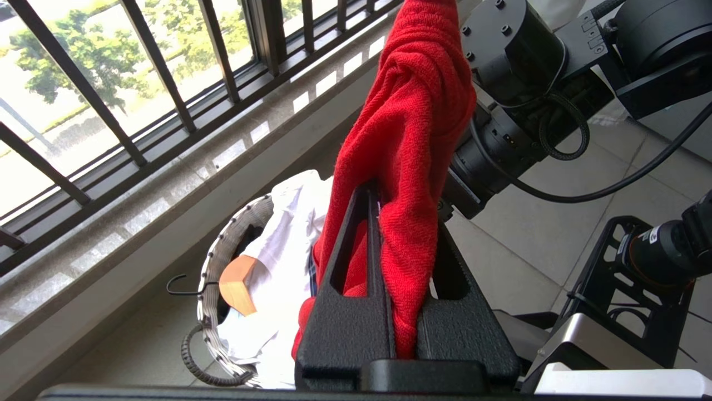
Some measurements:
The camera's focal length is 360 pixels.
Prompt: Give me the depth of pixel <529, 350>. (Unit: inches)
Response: 29.5 in

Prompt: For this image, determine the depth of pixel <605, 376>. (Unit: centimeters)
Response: 39.9 cm

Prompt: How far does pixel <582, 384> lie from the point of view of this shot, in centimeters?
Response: 42.8 cm

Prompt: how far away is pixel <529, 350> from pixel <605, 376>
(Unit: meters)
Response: 0.377 m

